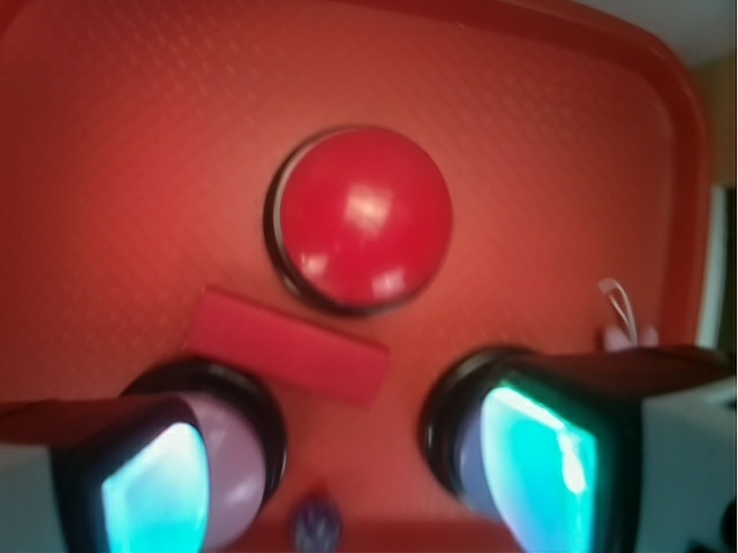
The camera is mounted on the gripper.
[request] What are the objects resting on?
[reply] They are resting on a reddish-orange tray with raised edges.
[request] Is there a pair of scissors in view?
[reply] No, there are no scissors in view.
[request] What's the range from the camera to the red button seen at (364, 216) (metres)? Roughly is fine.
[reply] 0.15 m
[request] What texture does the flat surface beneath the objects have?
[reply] A fine, repeating bumpy texture
